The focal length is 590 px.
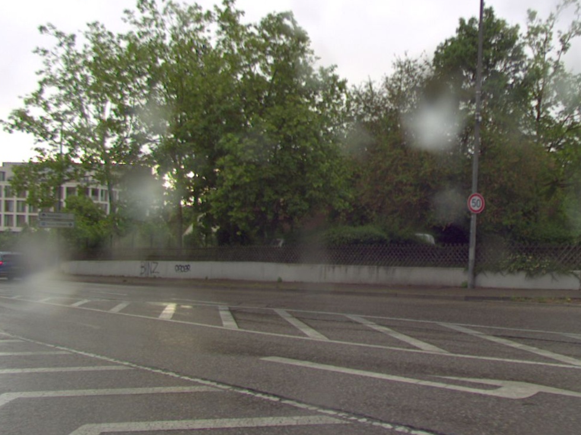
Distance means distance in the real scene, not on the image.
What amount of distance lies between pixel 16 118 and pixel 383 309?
30.7 meters

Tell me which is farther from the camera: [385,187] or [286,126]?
[286,126]

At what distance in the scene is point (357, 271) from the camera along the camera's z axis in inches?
845

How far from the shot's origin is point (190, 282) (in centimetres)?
2837

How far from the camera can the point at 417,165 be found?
1890 centimetres

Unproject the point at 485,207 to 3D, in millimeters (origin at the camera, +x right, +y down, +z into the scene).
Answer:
(5973, -299, 17595)

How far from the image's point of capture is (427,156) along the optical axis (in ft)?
61.6

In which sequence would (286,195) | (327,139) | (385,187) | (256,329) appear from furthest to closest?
(327,139) > (286,195) > (385,187) > (256,329)

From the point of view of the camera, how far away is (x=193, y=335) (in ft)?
34.9

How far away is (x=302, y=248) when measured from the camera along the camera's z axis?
84.9ft

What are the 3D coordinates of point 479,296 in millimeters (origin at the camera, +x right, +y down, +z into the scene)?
(4931, 2002, 14950)

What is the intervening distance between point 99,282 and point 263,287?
12551mm

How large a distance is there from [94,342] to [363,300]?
826 centimetres

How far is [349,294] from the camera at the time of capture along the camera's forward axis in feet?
59.9

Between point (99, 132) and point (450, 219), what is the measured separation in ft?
69.0

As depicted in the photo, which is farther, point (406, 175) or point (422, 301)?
point (406, 175)

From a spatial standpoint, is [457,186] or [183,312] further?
[457,186]

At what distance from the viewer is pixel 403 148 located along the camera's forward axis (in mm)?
19858

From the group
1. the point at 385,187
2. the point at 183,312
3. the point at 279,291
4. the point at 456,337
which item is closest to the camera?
the point at 456,337

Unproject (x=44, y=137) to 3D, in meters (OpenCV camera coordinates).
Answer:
(-14.29, -4.55, 37.49)

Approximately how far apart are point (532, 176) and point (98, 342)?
15.5m

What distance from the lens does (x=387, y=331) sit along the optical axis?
10224 mm

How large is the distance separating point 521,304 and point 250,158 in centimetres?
1411
